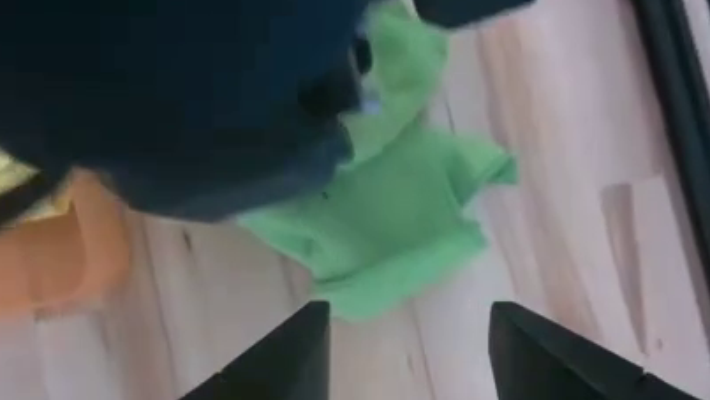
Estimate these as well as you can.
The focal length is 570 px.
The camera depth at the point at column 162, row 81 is three inches.
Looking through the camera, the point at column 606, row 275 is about thirteen inches away.
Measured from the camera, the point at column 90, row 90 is three inches away.
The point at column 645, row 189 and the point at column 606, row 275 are two inches apart.
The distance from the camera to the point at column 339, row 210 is thirteen inches.
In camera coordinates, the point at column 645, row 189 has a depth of fourteen inches.
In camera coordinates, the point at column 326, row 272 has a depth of thirteen inches.
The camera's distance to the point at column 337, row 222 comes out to thirteen inches.
